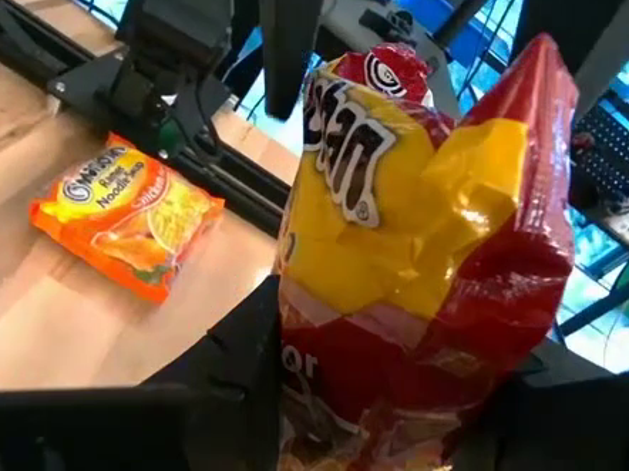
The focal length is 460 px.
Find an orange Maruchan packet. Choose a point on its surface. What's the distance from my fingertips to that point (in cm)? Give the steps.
Where the fingertips would meet: at (356, 295), depth ~ 10.9 cm
Orange Maruchan packet: at (125, 214), depth ~ 34.1 cm
Ahead = object depth - fingertip depth = 34.1 - 10.9 = 23.2 cm
Right of the fingertips ~ -14.9 cm
Down from the fingertips ~ -2.0 cm
Total distance = sqrt(ahead**2 + right**2 + down**2) = sqrt(23.2**2 + (-14.9)**2 + (-2.0)**2) = 27.6 cm
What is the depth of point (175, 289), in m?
0.366
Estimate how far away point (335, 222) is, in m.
0.070
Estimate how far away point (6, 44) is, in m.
0.412
